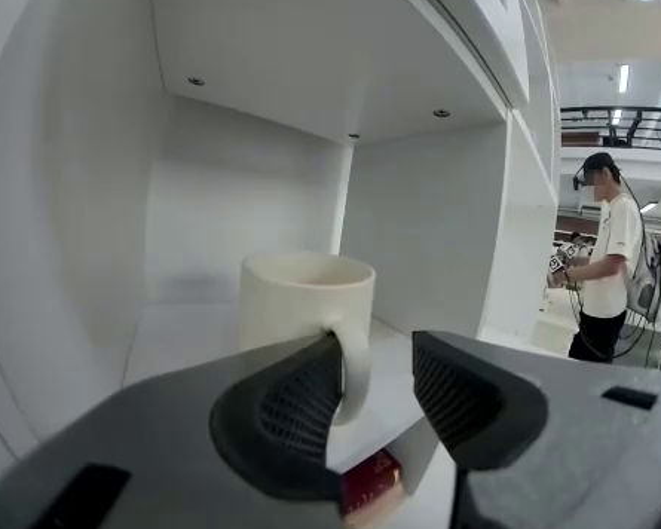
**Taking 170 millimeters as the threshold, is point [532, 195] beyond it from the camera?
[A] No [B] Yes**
B

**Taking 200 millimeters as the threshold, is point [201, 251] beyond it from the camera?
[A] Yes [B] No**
A

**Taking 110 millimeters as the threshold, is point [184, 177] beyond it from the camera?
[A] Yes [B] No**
A

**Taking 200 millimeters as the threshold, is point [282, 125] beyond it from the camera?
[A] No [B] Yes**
B

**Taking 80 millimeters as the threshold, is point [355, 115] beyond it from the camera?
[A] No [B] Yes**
B

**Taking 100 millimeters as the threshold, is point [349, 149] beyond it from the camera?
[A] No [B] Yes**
B

